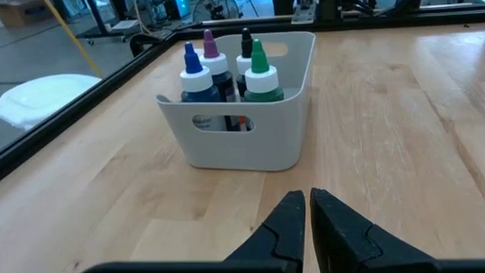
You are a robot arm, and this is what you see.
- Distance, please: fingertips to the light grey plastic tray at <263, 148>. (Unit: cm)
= 16.1
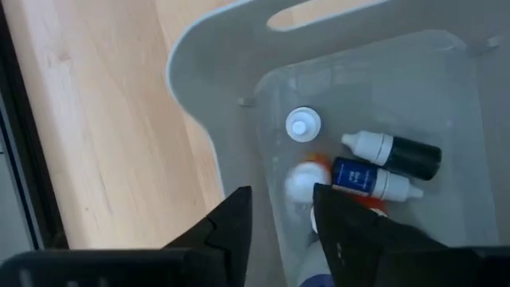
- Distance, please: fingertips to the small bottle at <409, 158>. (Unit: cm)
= 7.2
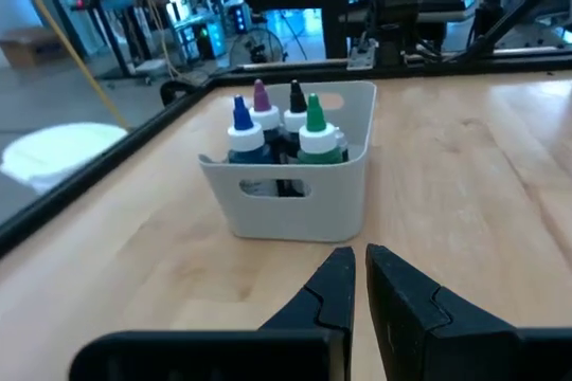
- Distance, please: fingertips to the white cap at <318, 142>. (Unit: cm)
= 15.2
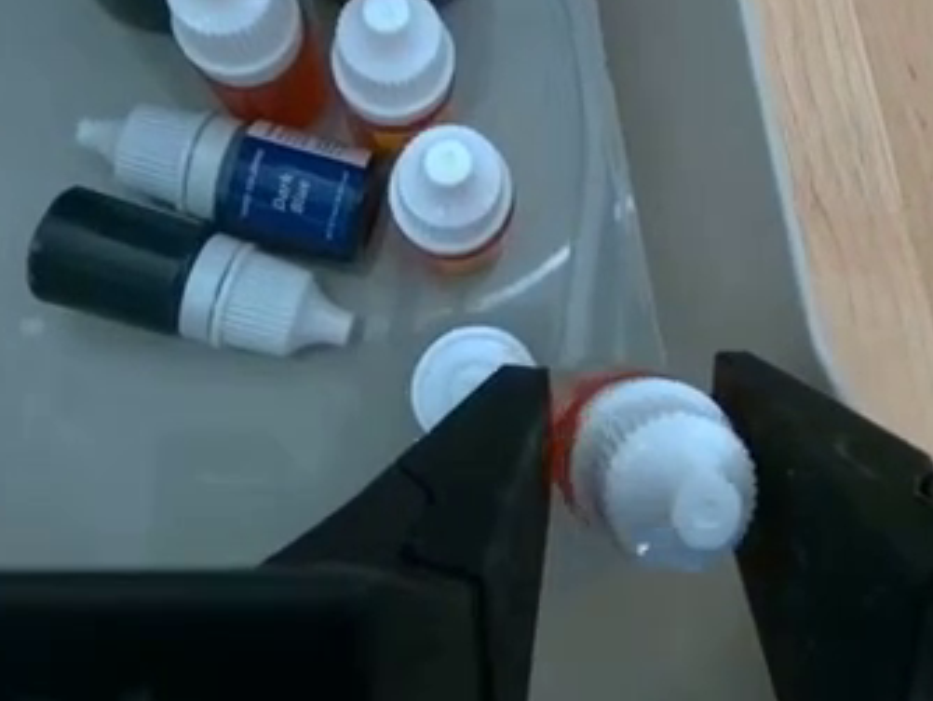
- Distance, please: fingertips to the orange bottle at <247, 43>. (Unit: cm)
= 7.0
